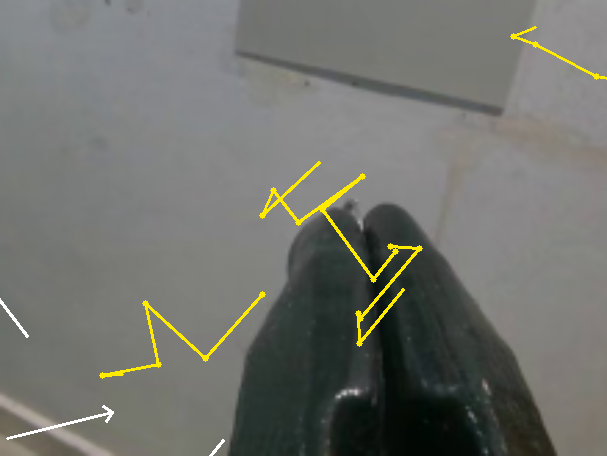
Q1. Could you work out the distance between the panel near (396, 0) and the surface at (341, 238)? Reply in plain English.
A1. The actual distance between the panel near (396, 0) and the surface at (341, 238) is close to 17.9in.

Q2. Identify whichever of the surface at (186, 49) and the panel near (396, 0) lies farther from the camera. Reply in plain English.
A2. Of the surface at (186, 49) and the panel near (396, 0), the more distant from the viewpoint is the surface at (186, 49).

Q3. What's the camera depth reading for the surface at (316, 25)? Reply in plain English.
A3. The range from the camera to the surface at (316, 25) is 20.1in.

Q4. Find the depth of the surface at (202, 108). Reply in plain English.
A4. Measured from the camera, the surface at (202, 108) is 23.8in away.

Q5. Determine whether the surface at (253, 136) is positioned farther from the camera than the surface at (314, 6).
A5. Yes

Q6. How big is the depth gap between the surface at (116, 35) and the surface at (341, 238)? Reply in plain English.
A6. Relative to the surface at (341, 238), the surface at (116, 35) is further back by 21.3in.

